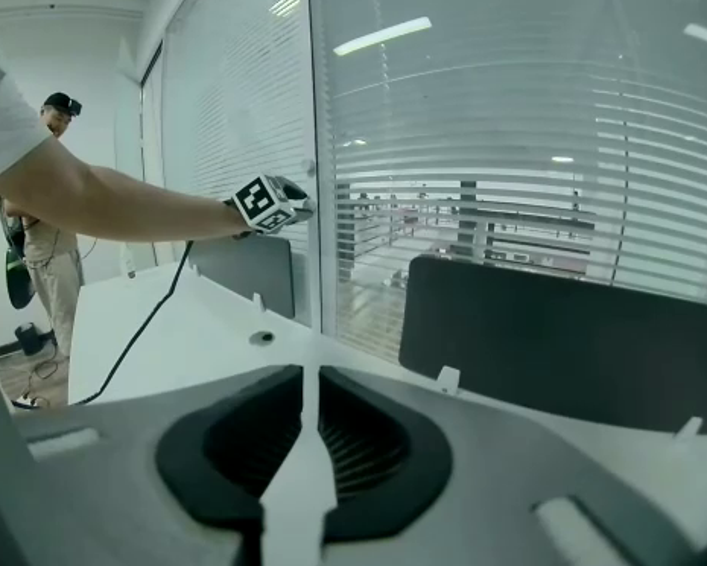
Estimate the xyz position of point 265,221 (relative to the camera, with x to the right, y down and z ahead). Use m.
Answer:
(-0.138, -0.097, 0.335)

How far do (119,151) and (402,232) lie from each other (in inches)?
97.75

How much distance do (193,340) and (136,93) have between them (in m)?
2.440

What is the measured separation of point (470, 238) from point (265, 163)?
0.529 metres

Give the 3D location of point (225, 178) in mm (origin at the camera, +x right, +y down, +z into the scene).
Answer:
(-433, -358, 658)

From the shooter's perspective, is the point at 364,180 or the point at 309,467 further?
the point at 364,180

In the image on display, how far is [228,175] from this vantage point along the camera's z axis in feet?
2.117

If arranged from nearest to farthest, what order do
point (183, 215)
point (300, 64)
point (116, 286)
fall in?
point (183, 215) → point (300, 64) → point (116, 286)

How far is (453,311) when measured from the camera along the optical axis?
380mm

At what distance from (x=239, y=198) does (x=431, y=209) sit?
1.047 ft

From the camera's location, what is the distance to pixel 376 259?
46.5 cm

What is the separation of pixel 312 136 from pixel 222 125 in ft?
1.464

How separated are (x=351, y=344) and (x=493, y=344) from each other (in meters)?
0.308

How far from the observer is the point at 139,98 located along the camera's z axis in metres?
1.096

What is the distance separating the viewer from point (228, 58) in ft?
1.578

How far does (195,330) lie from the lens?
1.808 ft

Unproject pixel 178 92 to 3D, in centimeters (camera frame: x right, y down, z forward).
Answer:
(-84.2, -95.4, 70.0)

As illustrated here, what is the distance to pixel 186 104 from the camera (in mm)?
685

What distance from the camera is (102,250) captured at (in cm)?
123.0

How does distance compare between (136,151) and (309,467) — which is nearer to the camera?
(309,467)

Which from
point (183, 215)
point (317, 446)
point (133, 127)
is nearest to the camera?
point (183, 215)

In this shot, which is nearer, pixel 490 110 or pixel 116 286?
pixel 490 110

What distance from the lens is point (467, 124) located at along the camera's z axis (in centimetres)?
30.5
